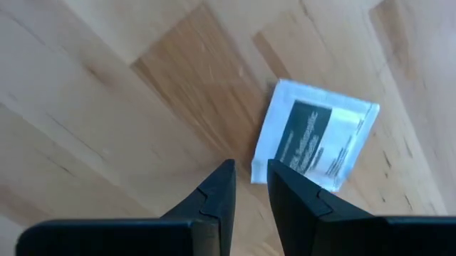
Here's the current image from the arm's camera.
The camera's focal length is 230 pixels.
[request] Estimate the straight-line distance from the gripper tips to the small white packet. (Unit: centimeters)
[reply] 3.9
